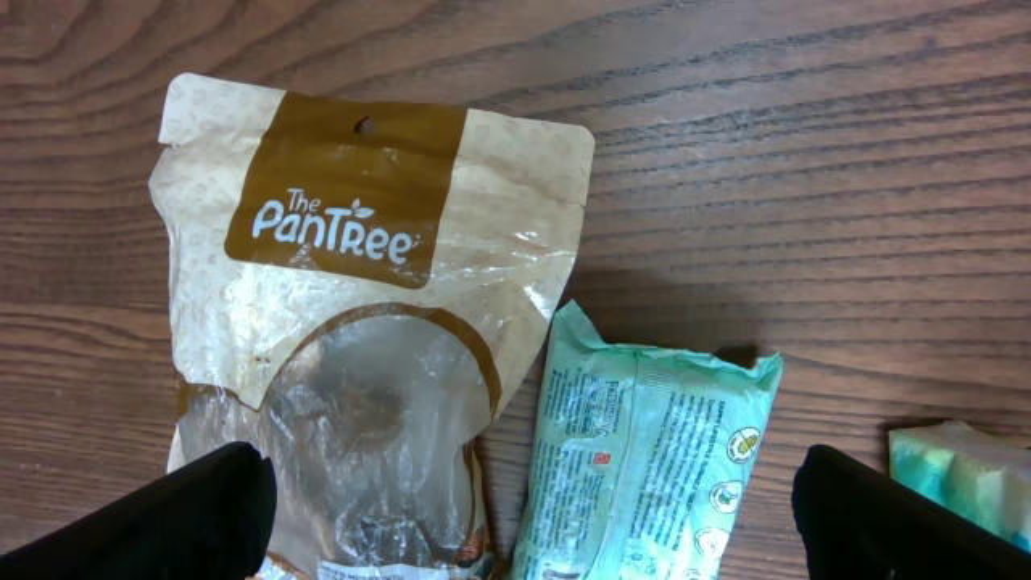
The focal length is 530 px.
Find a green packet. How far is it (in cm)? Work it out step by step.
Position in the image: (653, 413)
Endpoints: (536, 438), (743, 491)
Apparent size = sqrt((743 - 536)^2 + (491 - 438)^2) = 214 px
Actual size: about 7.0 cm
Depth = focal length * actual size / apparent size = 530 * 7.0 / 214 = 17.3 cm
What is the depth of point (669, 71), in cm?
17.2
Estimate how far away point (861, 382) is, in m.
0.18
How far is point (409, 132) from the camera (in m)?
0.18
